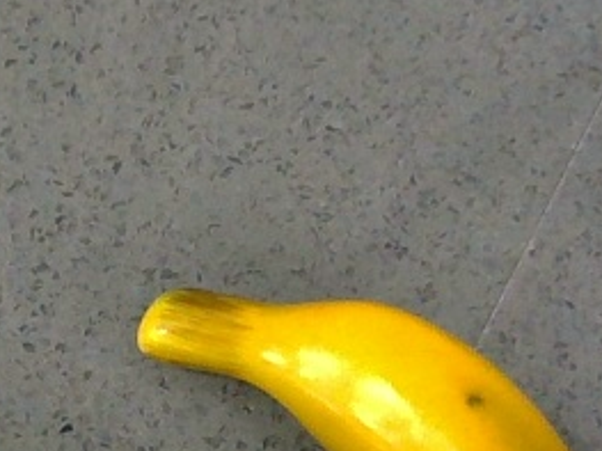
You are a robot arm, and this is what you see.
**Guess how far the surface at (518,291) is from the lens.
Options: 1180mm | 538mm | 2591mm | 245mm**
245mm

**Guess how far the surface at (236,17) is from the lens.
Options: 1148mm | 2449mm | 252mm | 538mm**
252mm

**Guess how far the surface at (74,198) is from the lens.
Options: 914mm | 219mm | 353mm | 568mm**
219mm

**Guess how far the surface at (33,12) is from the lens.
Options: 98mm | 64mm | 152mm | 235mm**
235mm

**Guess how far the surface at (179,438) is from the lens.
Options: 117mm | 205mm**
205mm

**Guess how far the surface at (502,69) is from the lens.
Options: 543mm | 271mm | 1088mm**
271mm

